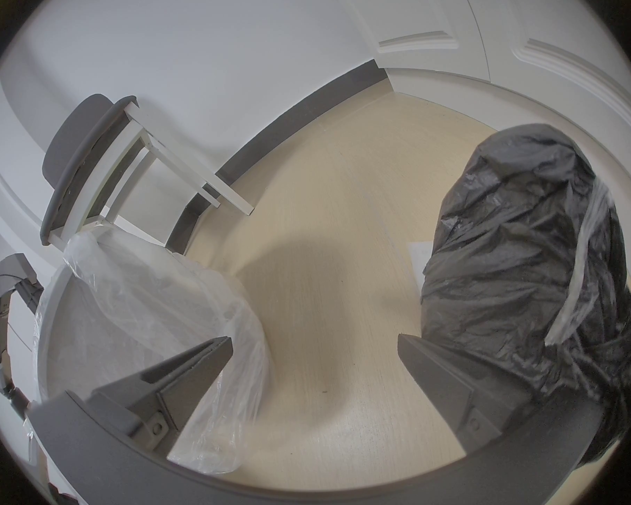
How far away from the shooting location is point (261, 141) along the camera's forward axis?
0.68 meters

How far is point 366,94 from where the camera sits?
0.52 m

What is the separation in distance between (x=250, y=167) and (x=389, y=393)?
0.90m

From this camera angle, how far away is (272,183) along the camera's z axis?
513 millimetres

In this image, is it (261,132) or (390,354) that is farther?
(261,132)

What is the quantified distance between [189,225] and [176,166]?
1.155ft

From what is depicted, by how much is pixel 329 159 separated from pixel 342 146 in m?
0.05

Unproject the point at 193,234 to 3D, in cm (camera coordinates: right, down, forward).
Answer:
(-61.0, -9.0, 79.3)

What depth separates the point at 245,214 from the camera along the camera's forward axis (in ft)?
1.66

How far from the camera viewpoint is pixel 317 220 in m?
0.31

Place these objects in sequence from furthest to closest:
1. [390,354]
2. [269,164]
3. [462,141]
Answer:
[269,164], [462,141], [390,354]

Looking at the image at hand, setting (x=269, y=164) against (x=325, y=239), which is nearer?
(x=325, y=239)

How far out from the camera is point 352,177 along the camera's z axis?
0.32 meters

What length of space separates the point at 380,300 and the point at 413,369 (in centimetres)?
11.5

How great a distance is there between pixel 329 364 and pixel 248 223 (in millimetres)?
405

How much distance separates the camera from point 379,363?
156 millimetres

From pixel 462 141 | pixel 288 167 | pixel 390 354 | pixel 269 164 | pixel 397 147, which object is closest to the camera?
pixel 390 354

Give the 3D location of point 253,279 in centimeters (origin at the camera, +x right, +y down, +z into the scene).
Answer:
(-11.6, 5.2, 33.0)

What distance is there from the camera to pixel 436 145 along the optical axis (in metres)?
0.24

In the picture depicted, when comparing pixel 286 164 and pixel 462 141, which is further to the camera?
pixel 286 164

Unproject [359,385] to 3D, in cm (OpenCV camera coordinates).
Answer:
(4.4, 13.4, 15.4)

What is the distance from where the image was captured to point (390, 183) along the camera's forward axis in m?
0.26

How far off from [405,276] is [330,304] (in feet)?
0.31
